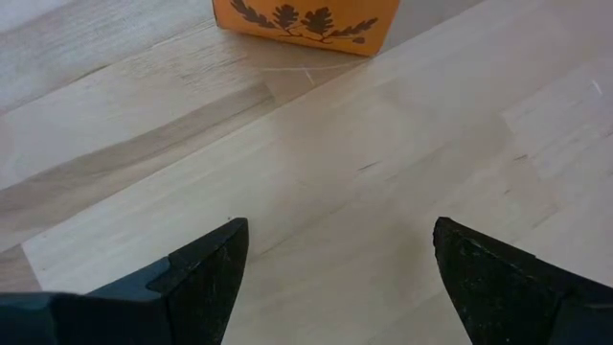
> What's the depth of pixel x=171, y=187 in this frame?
I'd estimate 121 millimetres.
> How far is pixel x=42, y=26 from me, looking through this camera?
126 millimetres from the camera.
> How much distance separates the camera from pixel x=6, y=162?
Roughly 117 millimetres.
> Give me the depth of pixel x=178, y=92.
127 millimetres from the camera.
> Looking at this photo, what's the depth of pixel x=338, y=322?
It's about 118 millimetres away.
